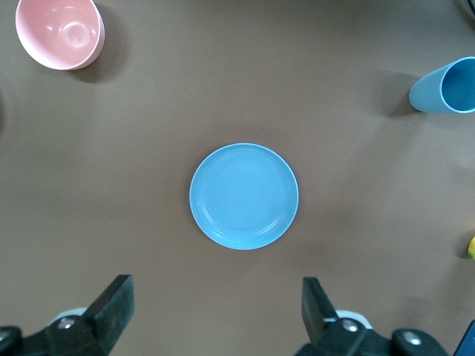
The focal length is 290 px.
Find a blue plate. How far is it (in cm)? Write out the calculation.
Position in the image: (245, 188)
Endpoints: (190, 196), (297, 196)
Size in the image = 297 - 190 = 107 px
Real size ≈ 19.8 cm
Depth = focal length × real size / size in the image = 290 × 19.8 / 107 = 53.7 cm
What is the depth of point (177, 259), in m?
0.569
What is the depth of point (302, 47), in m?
0.502
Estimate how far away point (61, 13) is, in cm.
48.6
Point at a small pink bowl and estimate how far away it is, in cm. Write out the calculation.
Position in the image: (60, 33)
Endpoints: (18, 35), (104, 35)
Size in the image = 104 - 18 = 86 px
Real size ≈ 13.6 cm
Depth = focal length × real size / size in the image = 290 × 13.6 / 86 = 45.9 cm
